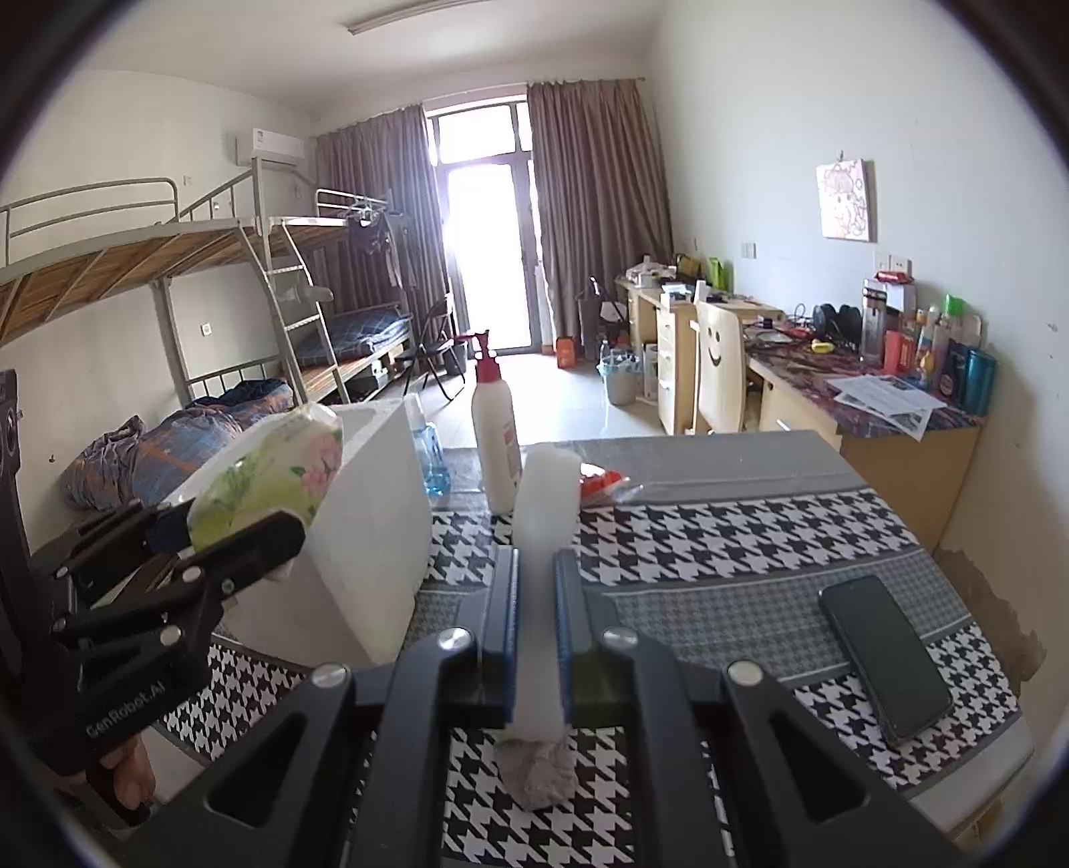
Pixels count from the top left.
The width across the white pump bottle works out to 42 millimeters.
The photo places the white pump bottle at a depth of 406 millimeters.
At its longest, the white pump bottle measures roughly 196 millimeters.
